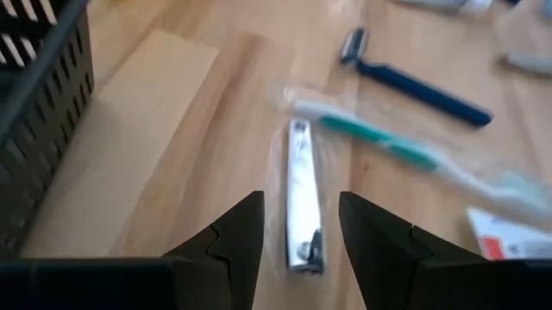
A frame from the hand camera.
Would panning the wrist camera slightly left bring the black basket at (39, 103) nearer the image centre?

yes

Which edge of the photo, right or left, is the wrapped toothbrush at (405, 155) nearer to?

right

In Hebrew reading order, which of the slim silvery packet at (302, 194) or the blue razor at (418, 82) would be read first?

the blue razor

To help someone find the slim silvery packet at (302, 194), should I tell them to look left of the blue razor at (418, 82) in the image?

yes

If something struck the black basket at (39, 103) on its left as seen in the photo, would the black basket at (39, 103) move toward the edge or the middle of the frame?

the middle

